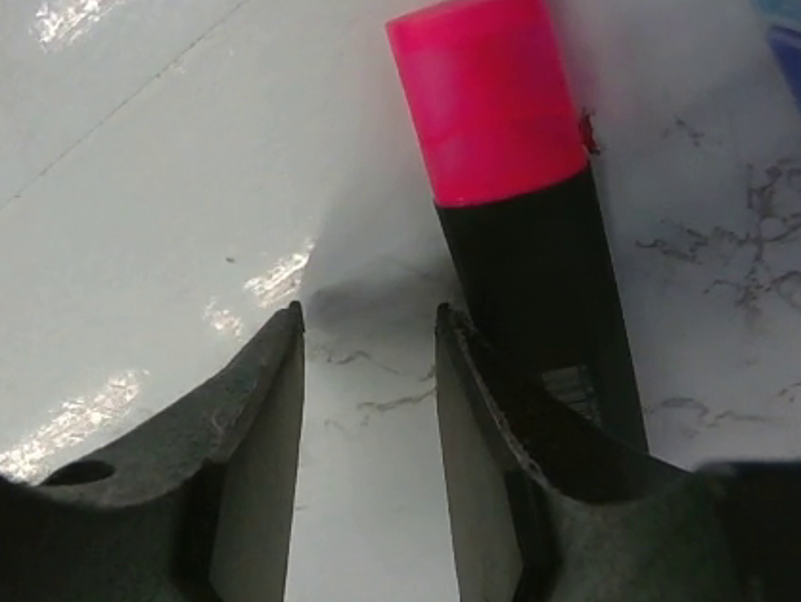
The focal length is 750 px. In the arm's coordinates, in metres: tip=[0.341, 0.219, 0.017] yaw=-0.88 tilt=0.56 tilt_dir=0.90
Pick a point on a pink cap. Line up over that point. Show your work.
Pink cap: at (506, 179)
Spot straight below the gripper: (372, 318)
Error right in the picture: about 0.025 m
Error up in the picture: about 0.035 m
Picture right, in the arm's axes = (cos(yaw), sin(yaw)) = (cos(-0.88), sin(-0.88)) = (0.637, -0.771)
Picture up, in the arm's axes = (-sin(yaw), cos(yaw)) = (0.771, 0.637)
Move = error right * picture right + error up * picture up = 0.025 * (0.637, -0.771) + 0.035 * (0.771, 0.637) = (0.043, 0.003) m
Target = tip + move = (0.341, 0.219) + (0.043, 0.003) = (0.384, 0.222) m
Length of the move = sqrt(0.043^2 + 0.003^2) = 0.043 m
Lined up before moving (within 0.02 m)? 0.043 >= 0.02, so no
